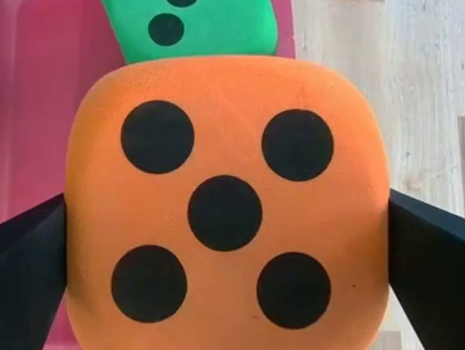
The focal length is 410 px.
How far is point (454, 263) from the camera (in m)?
0.077
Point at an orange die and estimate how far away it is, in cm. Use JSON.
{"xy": [223, 249], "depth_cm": 9.6}
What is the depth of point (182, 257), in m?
0.096
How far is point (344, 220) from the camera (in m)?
0.096
